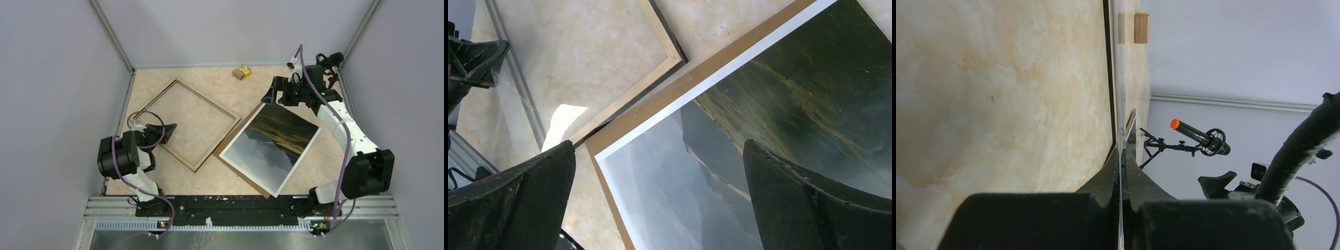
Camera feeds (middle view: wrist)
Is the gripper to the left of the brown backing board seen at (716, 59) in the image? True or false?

True.

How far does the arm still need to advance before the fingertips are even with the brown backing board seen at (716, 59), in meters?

Approx. 0.188 meters.

